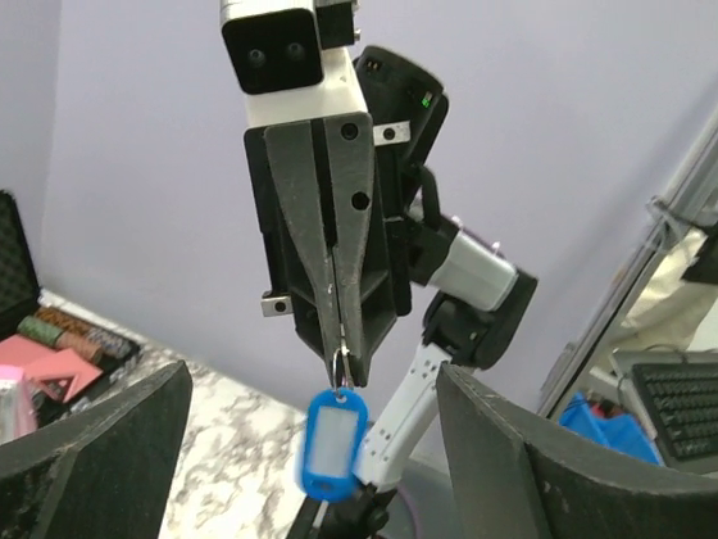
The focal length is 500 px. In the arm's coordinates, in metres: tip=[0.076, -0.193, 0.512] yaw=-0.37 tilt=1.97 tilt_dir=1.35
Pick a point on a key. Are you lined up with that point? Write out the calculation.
Key: pixel (331, 443)
Going straight down, the gripper lands: below the picture
Offset right in the picture ≈ 0.018 m
Offset up in the picture ≈ 0.019 m
Picture right, in the arm's axes = (cos(yaw), sin(yaw)) = (cos(-0.37), sin(-0.37)) = (0.932, -0.362)
Picture up, in the arm's axes = (-sin(yaw), cos(yaw)) = (0.362, 0.932)
Move = offset right × picture right + offset up × picture up = 0.018 × (0.932, -0.362) + 0.019 × (0.362, 0.932) = (0.024, 0.011) m
New position = tip + move = (0.076, -0.193) + (0.024, 0.011) = (0.100, -0.182) m
Distance to move = √(0.024² + 0.011²) = 0.026 m
Lined up (within 0.02 m)? 0.026 ≥ 0.02, so no
